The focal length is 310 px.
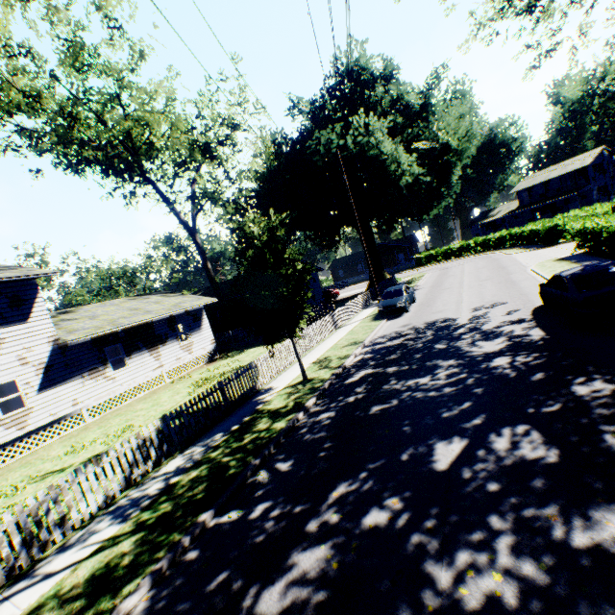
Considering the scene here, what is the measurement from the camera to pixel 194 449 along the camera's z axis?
30.7 feet

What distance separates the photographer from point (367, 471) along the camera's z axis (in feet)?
20.3

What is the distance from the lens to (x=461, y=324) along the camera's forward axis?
14039mm

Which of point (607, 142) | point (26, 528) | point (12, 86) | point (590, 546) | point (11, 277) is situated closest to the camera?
point (590, 546)

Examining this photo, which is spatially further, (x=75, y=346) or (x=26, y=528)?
(x=75, y=346)

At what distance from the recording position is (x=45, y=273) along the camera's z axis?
49.8ft

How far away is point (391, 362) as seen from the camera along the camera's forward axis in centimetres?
1188

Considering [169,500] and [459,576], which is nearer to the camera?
[459,576]

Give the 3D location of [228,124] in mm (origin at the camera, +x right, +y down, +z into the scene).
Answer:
(-8109, -18724, 31453)

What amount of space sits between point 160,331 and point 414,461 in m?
19.6

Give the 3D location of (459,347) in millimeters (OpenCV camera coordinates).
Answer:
(5603, 1467, 11312)

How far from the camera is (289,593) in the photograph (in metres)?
4.22

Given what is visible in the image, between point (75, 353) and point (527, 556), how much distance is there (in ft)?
65.6

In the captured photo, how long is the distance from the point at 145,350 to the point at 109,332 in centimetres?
247

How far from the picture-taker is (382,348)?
1408cm

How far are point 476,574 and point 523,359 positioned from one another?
6.82 m

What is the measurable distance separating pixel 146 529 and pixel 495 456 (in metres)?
6.96

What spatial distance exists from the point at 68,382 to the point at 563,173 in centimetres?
6561

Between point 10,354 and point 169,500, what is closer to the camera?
point 169,500

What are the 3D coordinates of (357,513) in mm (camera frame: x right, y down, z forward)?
(855, 3493, 5211)

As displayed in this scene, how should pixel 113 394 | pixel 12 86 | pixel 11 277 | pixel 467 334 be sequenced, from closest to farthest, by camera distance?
pixel 467 334
pixel 11 277
pixel 113 394
pixel 12 86

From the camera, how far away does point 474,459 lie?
5.61 meters

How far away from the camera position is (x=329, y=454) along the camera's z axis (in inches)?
283
